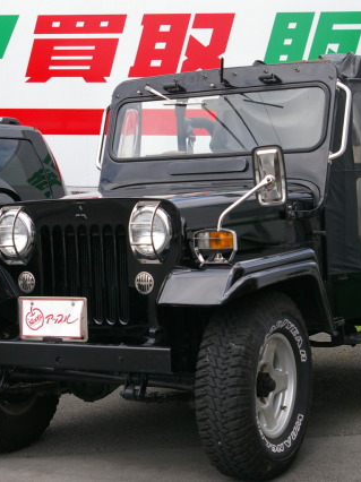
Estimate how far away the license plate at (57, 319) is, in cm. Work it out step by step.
Endpoints: (19, 318), (87, 319)
Actual span ≈ 27.3 cm
Apparent span = √((87 - 19)² + (319 - 318)²) = 68 px
Focal length ≈ 1210 px
Depth = focal length × actual span / apparent span = 1210 × 27.3 / 68 = 485.8 cm
